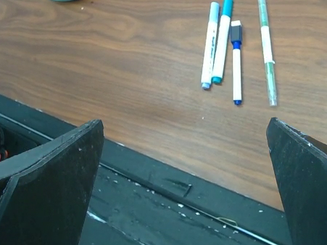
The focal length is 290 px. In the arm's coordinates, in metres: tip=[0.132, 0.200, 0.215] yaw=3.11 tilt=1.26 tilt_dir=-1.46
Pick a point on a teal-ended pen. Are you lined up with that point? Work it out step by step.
Teal-ended pen: pixel (222, 39)
Going straight down, the gripper lands at: (254, 165)
Gap right in the picture ≈ -0.027 m
Gap up in the picture ≈ 0.162 m
Picture right, in the arm's axes = (cos(yaw), sin(yaw)) = (cos(3.11), sin(3.11)) = (-1.000, 0.032)
Picture up, in the arm's axes = (-sin(yaw), cos(yaw)) = (-0.032, -1.000)
Move = gap right * picture right + gap up * picture up = -0.027 * (-1.000, 0.032) + 0.162 * (-0.032, -1.000) = (0.022, -0.163) m
New position = tip + move = (0.132, 0.200) + (0.022, -0.163) = (0.154, 0.037) m
Length of the move = sqrt(0.022^2 + (-0.163)^2) = 0.164 m
Lined up (within 0.02 m)? 0.164 >= 0.02, so no
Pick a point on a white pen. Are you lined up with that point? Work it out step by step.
White pen: pixel (236, 66)
Going straight down, the gripper lands at: (254, 165)
Gap right in the picture ≈ -0.011 m
Gap up in the picture ≈ 0.121 m
Picture right, in the arm's axes = (cos(yaw), sin(yaw)) = (cos(3.11), sin(3.11)) = (-1.000, 0.032)
Picture up, in the arm's axes = (-sin(yaw), cos(yaw)) = (-0.032, -1.000)
Move = gap right * picture right + gap up * picture up = -0.011 * (-1.000, 0.032) + 0.121 * (-0.032, -1.000) = (0.007, -0.121) m
New position = tip + move = (0.132, 0.200) + (0.007, -0.121) = (0.139, 0.079) m
Length of the move = sqrt(0.007^2 + (-0.121)^2) = 0.121 m
Lined up (within 0.02 m)? 0.121 >= 0.02, so no
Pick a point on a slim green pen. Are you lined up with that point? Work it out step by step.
Slim green pen: pixel (267, 49)
Going straight down, the gripper lands at: (254, 165)
Gap right in the picture ≈ 0.029 m
Gap up in the picture ≈ 0.136 m
Picture right, in the arm's axes = (cos(yaw), sin(yaw)) = (cos(3.11), sin(3.11)) = (-1.000, 0.032)
Picture up, in the arm's axes = (-sin(yaw), cos(yaw)) = (-0.032, -1.000)
Move = gap right * picture right + gap up * picture up = 0.029 * (-1.000, 0.032) + 0.136 * (-0.032, -1.000) = (-0.033, -0.135) m
New position = tip + move = (0.132, 0.200) + (-0.033, -0.135) = (0.099, 0.065) m
Length of the move = sqrt((-0.033)^2 + (-0.135)^2) = 0.139 m
Lined up (within 0.02 m)? 0.139 >= 0.02, so no
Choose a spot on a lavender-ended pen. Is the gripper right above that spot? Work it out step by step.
Lavender-ended pen: pixel (209, 46)
Going straight down, the gripper lands at: (254, 165)
Gap right in the picture ≈ -0.044 m
Gap up in the picture ≈ 0.155 m
Picture right, in the arm's axes = (cos(yaw), sin(yaw)) = (cos(3.11), sin(3.11)) = (-1.000, 0.032)
Picture up, in the arm's axes = (-sin(yaw), cos(yaw)) = (-0.032, -1.000)
Move = gap right * picture right + gap up * picture up = -0.044 * (-1.000, 0.032) + 0.155 * (-0.032, -1.000) = (0.039, -0.156) m
New position = tip + move = (0.132, 0.200) + (0.039, -0.156) = (0.171, 0.044) m
Length of the move = sqrt(0.039^2 + (-0.156)^2) = 0.161 m
Lined up (within 0.02 m)? 0.161 >= 0.02, so no
